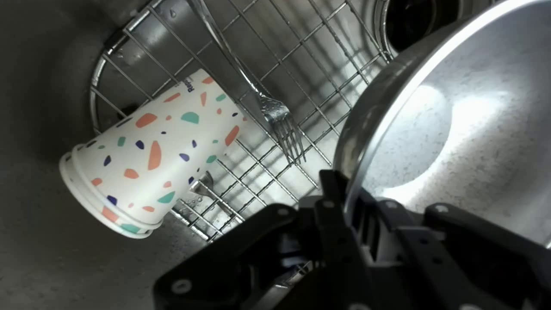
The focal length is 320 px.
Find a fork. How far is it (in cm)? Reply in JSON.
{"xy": [275, 110], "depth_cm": 30.2}
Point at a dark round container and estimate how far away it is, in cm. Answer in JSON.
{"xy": [409, 21], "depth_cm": 28.0}
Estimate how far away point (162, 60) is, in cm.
28.1
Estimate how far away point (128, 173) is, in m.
0.211
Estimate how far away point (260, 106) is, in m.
0.305
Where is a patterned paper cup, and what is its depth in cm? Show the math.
Location: (159, 150)
Endpoints: (88, 210), (224, 92)
Size in the image = sqrt((224 - 88)^2 + (210 - 92)^2) = 180 px
Physical size ≈ 12.0 cm
Distance = focal length * physical size / size in the image = 320 * 12.0 / 180 = 21.3 cm
